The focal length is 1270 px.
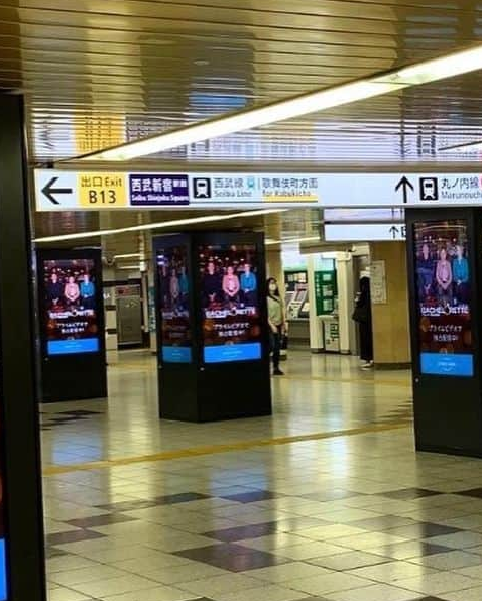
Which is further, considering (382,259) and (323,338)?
(323,338)

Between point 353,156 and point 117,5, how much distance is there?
6.46 meters

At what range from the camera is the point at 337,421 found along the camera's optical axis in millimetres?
16261

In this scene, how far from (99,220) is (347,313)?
15963 millimetres

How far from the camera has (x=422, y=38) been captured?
5.67 metres

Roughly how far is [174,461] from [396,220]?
25.3 feet

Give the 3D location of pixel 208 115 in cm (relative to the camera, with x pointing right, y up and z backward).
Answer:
(-20, 113, -779)

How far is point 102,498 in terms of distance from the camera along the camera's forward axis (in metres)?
11.0

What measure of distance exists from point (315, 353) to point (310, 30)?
27.5m

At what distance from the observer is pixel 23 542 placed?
440 cm

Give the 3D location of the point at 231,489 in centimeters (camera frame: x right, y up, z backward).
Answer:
(-9, -167, -1123)

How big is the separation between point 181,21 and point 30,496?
1.96 metres

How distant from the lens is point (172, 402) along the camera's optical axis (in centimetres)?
1745

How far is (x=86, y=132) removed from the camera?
837 cm

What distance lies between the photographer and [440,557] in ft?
26.4

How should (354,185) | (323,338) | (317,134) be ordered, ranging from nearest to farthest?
(317,134), (354,185), (323,338)

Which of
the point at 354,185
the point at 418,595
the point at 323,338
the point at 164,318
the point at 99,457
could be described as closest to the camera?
the point at 418,595

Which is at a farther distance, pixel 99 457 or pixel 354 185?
pixel 99 457

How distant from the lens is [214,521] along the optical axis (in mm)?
9670

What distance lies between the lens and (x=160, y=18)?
4956 mm

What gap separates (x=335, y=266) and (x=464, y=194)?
2050 cm

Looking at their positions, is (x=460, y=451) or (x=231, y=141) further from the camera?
(x=460, y=451)

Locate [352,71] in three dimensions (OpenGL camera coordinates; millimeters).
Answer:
(563, 1161, -6457)
